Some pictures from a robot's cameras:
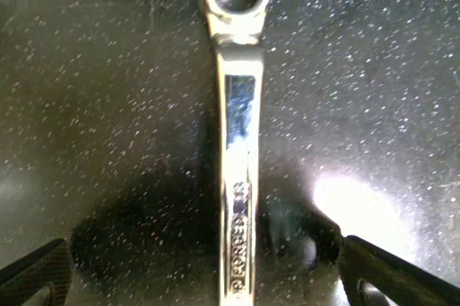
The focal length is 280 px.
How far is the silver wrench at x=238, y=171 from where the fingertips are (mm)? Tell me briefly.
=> Something like 33 mm.
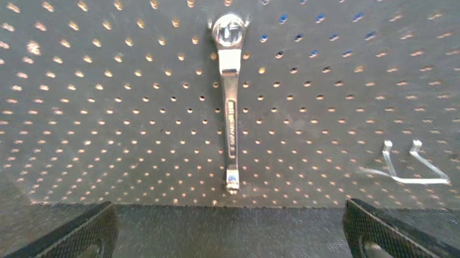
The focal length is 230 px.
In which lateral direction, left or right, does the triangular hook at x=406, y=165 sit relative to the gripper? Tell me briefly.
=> Pretty sure it's right.
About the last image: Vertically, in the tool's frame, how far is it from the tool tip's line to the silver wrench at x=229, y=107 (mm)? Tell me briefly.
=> Offset is 4 mm up.
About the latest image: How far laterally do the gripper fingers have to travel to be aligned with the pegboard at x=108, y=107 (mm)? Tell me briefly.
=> My estimate is 120 mm to the left.
